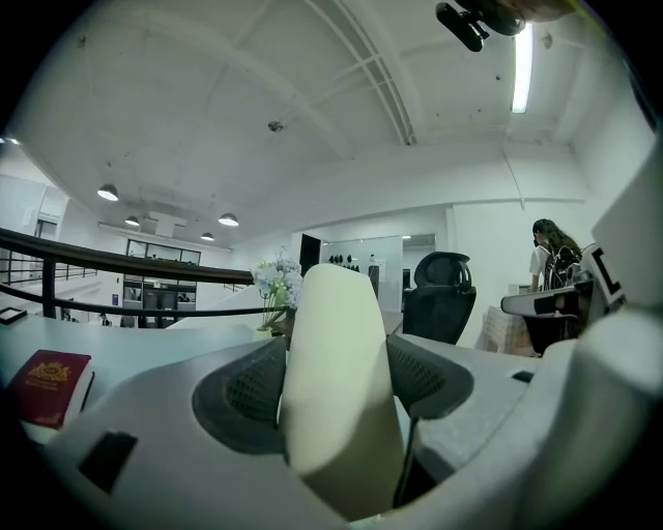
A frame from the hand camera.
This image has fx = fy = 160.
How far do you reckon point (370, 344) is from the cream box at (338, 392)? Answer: around 0.03 m
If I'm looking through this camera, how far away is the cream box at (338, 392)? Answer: around 0.06 m
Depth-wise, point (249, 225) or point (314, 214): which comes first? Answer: point (314, 214)
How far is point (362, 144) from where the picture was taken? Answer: around 2.55 m
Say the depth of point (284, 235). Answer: around 3.92 m
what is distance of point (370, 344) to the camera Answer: around 0.08 m
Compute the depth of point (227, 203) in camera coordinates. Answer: around 3.92 m
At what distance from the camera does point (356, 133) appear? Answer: around 2.28 m
